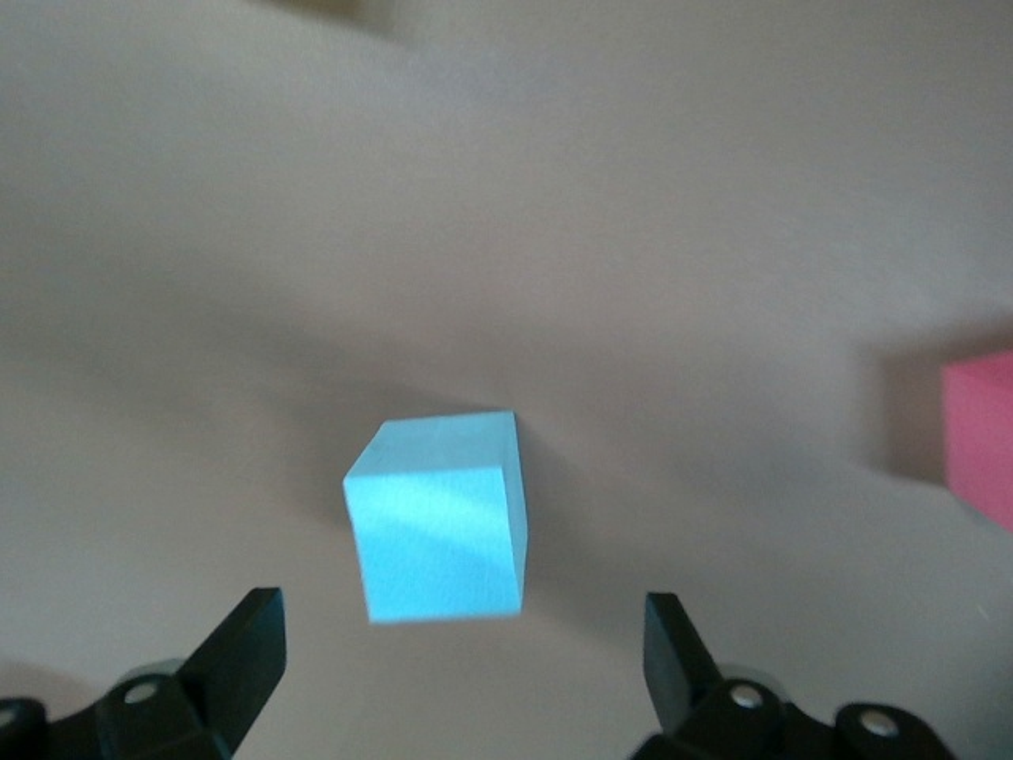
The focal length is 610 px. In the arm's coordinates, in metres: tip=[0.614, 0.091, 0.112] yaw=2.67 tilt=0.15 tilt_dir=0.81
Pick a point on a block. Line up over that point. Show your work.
Block: at (434, 490)
Where the gripper would land: (484, 513)
Error right in the picture ≈ -0.017 m
Error up in the picture ≈ 0.009 m
Picture right, in the arm's axes = (cos(yaw), sin(yaw)) = (cos(2.67), sin(2.67)) = (-0.891, 0.454)
Picture up, in the arm's axes = (-sin(yaw), cos(yaw)) = (-0.454, -0.891)
Move = error right × picture right + error up × picture up = -0.017 × (-0.891, 0.454) + 0.009 × (-0.454, -0.891) = (0.011, -0.016) m
Goal = tip + move = (0.614, 0.091) + (0.011, -0.016) = (0.625, 0.075) m
Length of the move = √(0.011² + (-0.016)²) = 0.019 m
Already lined up (within 0.02 m)? 0.019 < 0.02, so yes
